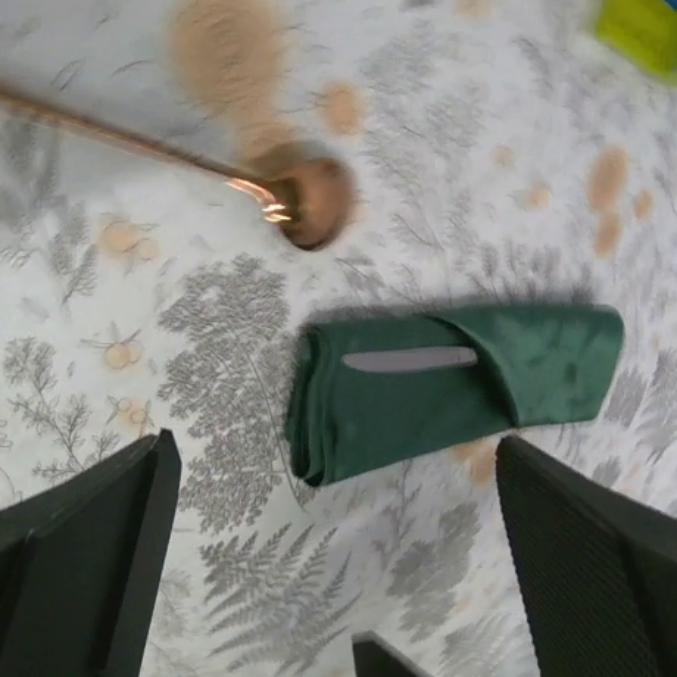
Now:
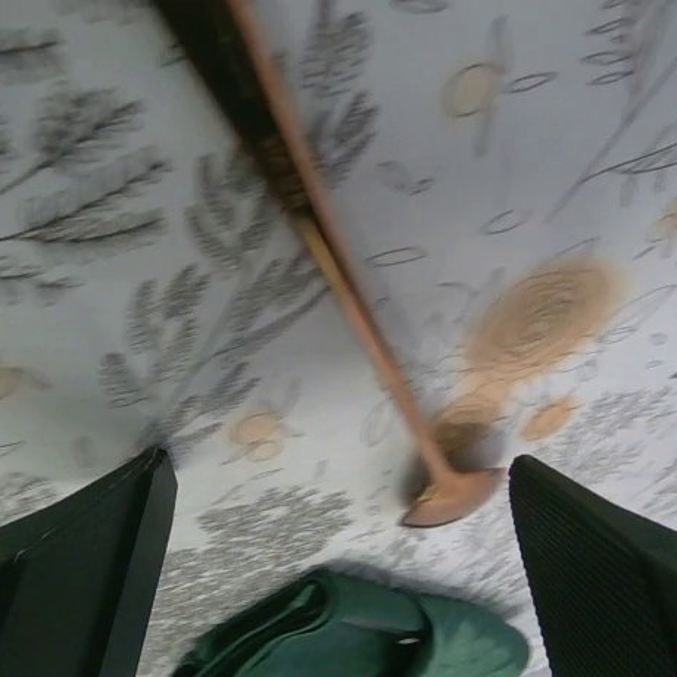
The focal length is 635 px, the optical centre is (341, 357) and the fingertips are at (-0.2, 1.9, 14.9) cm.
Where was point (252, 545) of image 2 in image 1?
[224, 329]
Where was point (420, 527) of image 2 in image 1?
[319, 246]
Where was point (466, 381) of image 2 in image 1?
[226, 120]
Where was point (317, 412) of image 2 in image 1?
[148, 203]
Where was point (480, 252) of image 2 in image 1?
[111, 37]
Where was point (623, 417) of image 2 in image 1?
[409, 66]
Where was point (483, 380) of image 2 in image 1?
[237, 112]
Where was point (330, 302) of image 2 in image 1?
[63, 128]
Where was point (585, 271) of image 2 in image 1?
out of view
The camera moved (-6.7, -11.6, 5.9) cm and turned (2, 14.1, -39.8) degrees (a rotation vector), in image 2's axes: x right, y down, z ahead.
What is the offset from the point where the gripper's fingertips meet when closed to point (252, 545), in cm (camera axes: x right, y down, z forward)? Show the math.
Same point in image 1: (224, 329)
Lens distortion: small
Corrected for the turn = (224, 329) rotated by (-2, -14.1, 39.8) degrees = (107, 221)
Disparity in y = 221 − 545 = -324 px
Pixels from centre = 221 − 357 = -136 px
Depth = (focal length × move down − pixels from centre × move ahead) ÷ disparity = (635 × (-11.6) − (-136) × 5.9) ÷ (-324) = (-7366 − (-802.4)) ÷ (-324) = -6563.6 ÷ (-324) = 20.3 cm
Right of the camera = (x − centre x) × depth ÷ focal length = (252 − 341) × 20.3 ÷ 635 = -2.8 cm
Down from the camera = (y − centre y) × depth ÷ focal length = (545 − 357) × 20.3 ÷ 635 = 6.0 cm
From the fingertips = (right, down, depth) − fingertips = (-2.8, 6.0, 20.3) − (-0.2, 1.9, 14.9) = (-2.6, 4.1, 5.4) cm
Between the fingers? no
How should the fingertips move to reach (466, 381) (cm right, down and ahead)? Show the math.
Same point in image 1: (226, 120)
Lens distortion: small
Corrected for the turn = (226, 120) rotated by (-2, -14.1, 39.8) degrees = (253, 62)
Disparity in y = 62 − 381 = -319 px
Pixels from centre = 62 − 357 = -295 px
Depth = (focal length × move down − pixels from centre × move ahead) ÷ disparity = (635 × (-11.6) − (-295) × 5.9) ÷ (-319) = (-7366 − (-1740.5)) ÷ (-319) = -5625.5 ÷ (-319) = 17.6 cm
Right of the camera = (x − centre x) × depth ÷ focal length = (466 − 341) × 17.6 ÷ 635 = 3.5 cm
Down from the camera = (y − centre y) × depth ÷ focal length = (381 − 357) × 17.6 ÷ 635 = 0.7 cm
From the fingertips = (right, down, depth) − fingertips = (3.5, 0.7, 17.6) − (-0.2, 1.9, 14.9) = (3.7, -1.2, 2.7) cm
Between the fingers? no
